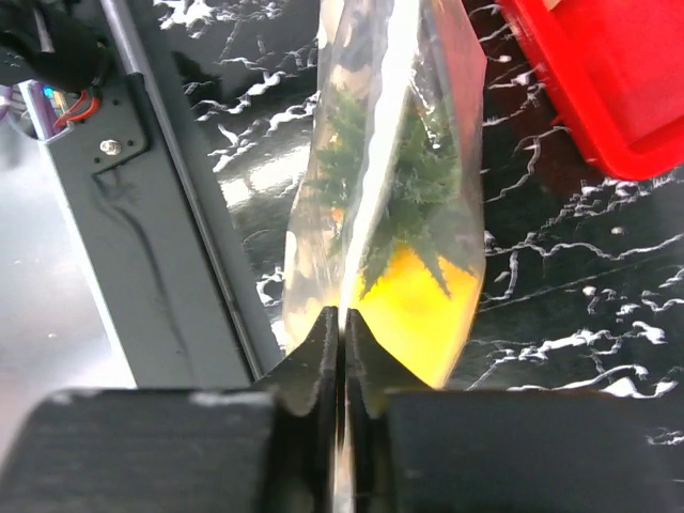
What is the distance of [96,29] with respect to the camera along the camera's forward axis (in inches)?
14.92

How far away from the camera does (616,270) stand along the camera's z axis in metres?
0.314

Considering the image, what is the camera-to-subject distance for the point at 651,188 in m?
0.304

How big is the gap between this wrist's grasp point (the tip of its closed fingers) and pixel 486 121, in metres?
0.243

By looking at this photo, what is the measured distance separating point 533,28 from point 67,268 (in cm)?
45.3

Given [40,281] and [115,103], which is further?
[40,281]

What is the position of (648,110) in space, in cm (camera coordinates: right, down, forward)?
(21.7, -10.8, 29.7)

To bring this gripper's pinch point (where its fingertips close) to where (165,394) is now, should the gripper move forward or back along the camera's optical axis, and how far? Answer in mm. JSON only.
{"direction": "back", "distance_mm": 115}

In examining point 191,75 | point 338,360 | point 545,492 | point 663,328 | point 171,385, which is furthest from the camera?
point 171,385

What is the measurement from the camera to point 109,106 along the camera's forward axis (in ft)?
1.261

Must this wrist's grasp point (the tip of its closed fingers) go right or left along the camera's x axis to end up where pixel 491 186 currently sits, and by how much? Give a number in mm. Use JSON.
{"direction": "right", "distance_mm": 115}

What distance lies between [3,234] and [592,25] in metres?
0.572

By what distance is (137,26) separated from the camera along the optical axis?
0.382m

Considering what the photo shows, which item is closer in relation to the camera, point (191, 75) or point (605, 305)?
point (605, 305)

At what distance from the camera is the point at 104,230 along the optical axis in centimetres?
40.4

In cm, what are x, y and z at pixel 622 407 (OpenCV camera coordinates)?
(2.3, 1.2, 3.4)

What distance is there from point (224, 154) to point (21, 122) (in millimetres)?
228

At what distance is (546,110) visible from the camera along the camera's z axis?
1.031ft

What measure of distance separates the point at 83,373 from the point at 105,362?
1.19 inches

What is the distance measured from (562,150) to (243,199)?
0.867ft

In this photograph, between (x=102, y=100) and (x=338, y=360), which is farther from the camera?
(x=102, y=100)

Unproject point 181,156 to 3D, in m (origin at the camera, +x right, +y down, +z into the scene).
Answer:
(-0.152, -0.096, 0.385)

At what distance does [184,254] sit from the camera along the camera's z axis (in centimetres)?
38.9

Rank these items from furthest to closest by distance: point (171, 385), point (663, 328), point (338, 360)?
point (171, 385) → point (663, 328) → point (338, 360)

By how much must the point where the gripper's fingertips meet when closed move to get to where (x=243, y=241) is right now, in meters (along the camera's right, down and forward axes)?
(-0.091, -0.037, 0.228)

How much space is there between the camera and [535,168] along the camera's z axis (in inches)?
12.58

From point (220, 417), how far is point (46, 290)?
1.624ft
